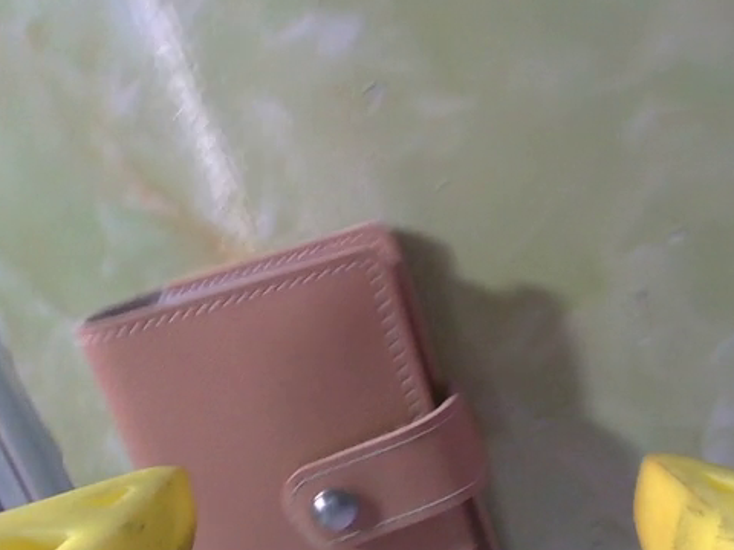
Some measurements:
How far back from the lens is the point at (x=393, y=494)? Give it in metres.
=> 0.131
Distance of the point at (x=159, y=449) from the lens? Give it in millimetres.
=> 139
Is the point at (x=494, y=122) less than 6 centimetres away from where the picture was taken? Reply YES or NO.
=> NO
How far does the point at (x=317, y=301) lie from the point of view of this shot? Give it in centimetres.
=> 12.7
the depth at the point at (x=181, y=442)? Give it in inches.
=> 5.4
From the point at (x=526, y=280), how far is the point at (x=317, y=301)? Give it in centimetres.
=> 4.8
